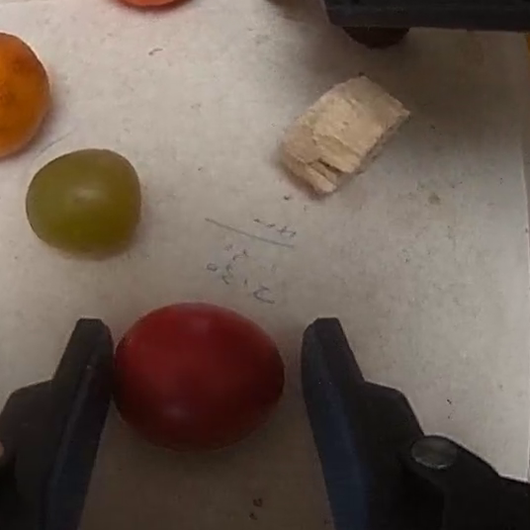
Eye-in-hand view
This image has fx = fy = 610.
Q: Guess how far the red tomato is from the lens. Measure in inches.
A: 4.0 inches.
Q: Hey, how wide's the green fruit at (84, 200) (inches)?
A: 1.0 inches.
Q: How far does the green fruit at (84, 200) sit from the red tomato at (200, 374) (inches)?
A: 1.8 inches.
